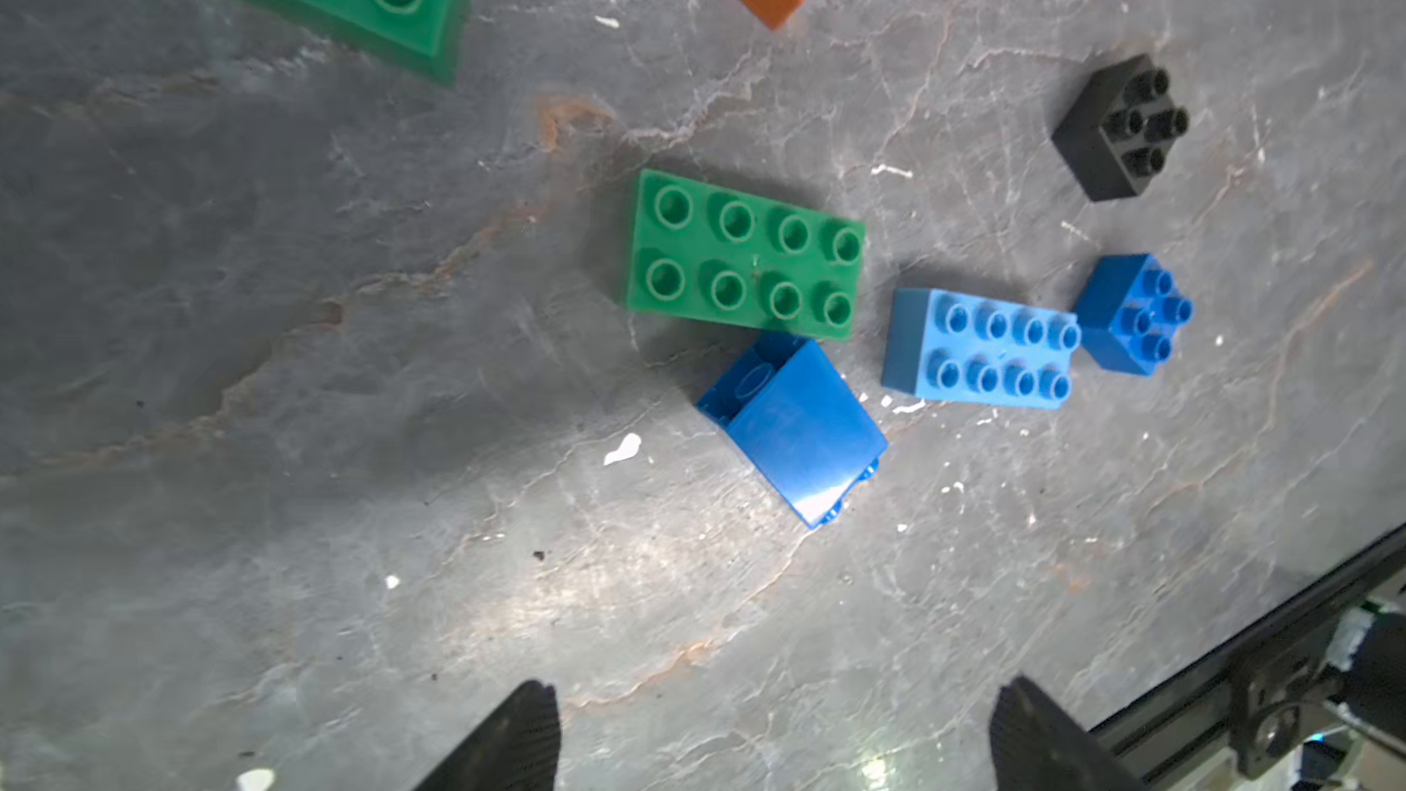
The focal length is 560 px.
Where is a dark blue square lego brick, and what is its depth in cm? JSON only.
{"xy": [1135, 309], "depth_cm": 20.2}
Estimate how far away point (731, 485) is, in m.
0.175
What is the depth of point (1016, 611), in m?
0.233
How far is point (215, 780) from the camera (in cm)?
13.4
